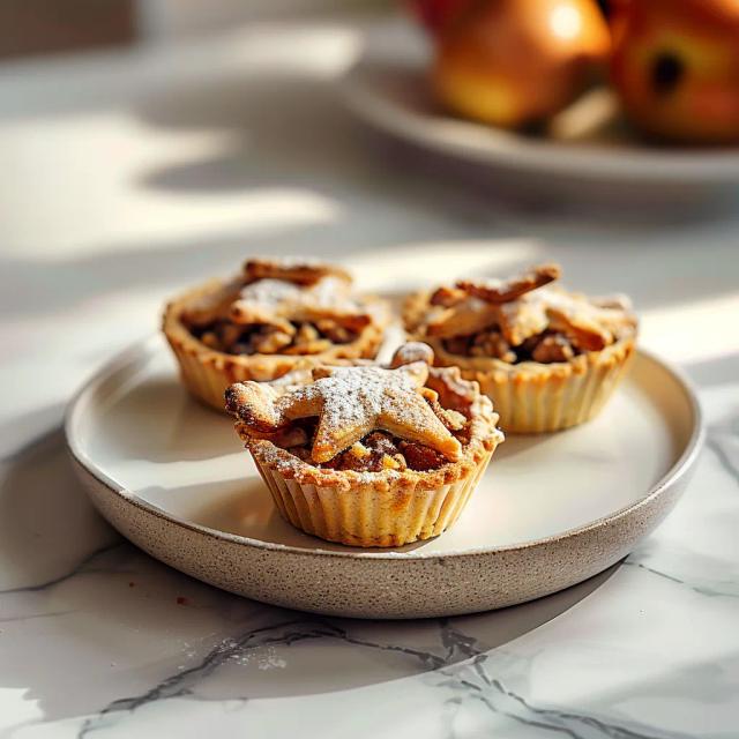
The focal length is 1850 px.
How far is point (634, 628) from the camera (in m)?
0.493
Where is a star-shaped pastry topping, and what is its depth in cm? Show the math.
Pixel: (349, 408)
Opposite edges: (226, 401), (439, 419)
Apparent size = √((439 − 226)² + (419 − 401)²) = 214 px
Real size ≈ 5.9 cm
Depth = focal length × real size / apparent size = 1850 × 5.9 / 214 = 51.0 cm
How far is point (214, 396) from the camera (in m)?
0.581
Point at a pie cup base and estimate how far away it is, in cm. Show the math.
Pixel: (372, 508)
Opposite edges: (277, 508), (462, 508)
Apparent size = 462 − 277 = 185 px
Real size ≈ 5.0 cm
Depth = focal length × real size / apparent size = 1850 × 5.0 / 185 = 50.0 cm
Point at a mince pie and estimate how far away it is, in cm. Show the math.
Pixel: (370, 448)
Opposite edges: (247, 446), (494, 448)
Apparent size = √((494 − 247)² + (448 − 446)²) = 247 px
Real size ≈ 6.8 cm
Depth = focal length × real size / apparent size = 1850 × 6.8 / 247 = 50.9 cm
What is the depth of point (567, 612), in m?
0.498
